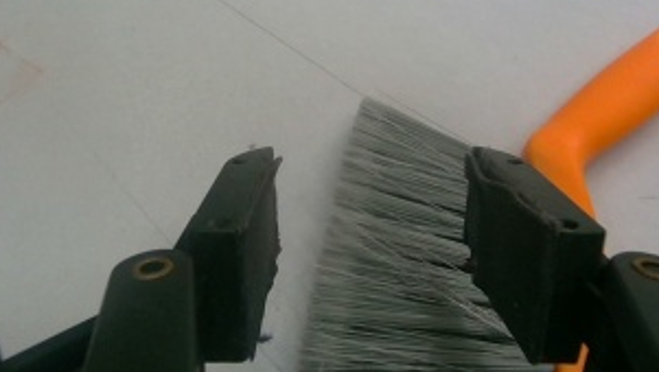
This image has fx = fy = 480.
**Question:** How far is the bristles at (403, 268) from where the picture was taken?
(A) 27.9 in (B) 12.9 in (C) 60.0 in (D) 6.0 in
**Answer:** D

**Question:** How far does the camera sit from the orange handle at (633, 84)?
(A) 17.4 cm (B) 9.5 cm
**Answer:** A

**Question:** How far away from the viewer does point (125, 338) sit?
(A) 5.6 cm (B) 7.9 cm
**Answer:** A

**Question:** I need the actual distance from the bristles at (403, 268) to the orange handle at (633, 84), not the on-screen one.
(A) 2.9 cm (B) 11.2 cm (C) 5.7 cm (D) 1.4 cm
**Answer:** B

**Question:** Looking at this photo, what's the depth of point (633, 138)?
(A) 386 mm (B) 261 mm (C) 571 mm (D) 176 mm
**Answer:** D

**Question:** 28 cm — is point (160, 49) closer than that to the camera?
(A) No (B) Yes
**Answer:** B

